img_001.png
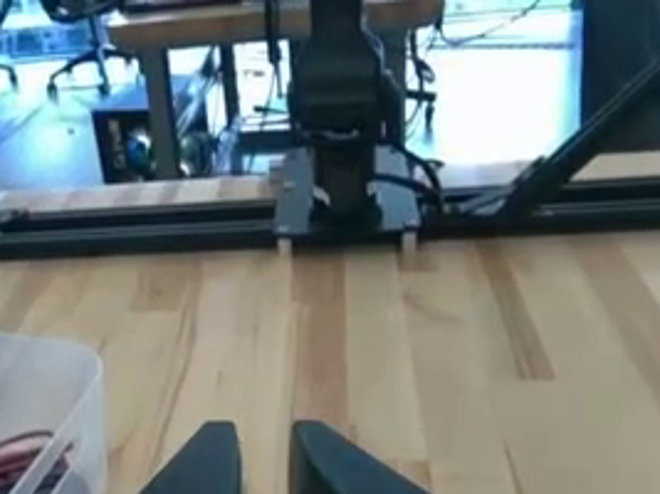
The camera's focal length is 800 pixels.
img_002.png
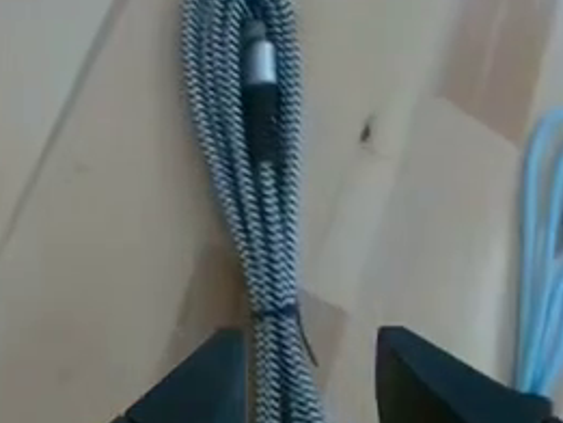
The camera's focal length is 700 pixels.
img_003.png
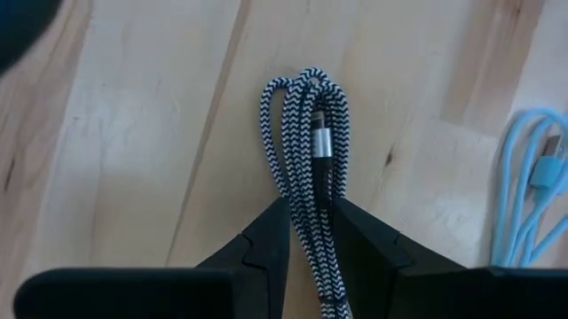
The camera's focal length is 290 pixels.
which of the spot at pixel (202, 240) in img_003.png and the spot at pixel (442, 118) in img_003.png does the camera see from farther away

The spot at pixel (442, 118) in img_003.png, I'd say.

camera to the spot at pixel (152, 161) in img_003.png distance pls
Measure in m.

About 0.100 m from the camera.

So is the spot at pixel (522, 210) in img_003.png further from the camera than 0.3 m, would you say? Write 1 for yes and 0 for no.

0

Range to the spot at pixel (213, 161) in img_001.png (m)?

Roughly 2.818 m from the viewpoint.

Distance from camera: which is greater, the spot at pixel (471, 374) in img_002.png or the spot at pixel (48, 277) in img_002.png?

That would be the spot at pixel (48, 277) in img_002.png.

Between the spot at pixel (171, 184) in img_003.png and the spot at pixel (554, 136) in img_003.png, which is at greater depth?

The spot at pixel (554, 136) in img_003.png.

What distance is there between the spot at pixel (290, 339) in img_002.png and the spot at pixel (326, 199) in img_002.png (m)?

Estimated: 0.046 m.

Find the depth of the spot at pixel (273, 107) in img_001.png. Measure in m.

Its depth is about 3.282 m.

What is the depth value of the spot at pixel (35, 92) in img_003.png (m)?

Close to 0.089 m.

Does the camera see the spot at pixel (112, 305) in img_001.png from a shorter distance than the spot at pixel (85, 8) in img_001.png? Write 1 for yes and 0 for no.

1

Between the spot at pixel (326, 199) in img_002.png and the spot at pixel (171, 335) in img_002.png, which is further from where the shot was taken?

the spot at pixel (326, 199) in img_002.png

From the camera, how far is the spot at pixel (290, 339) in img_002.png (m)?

The camera is 0.159 m from the spot at pixel (290, 339) in img_002.png.

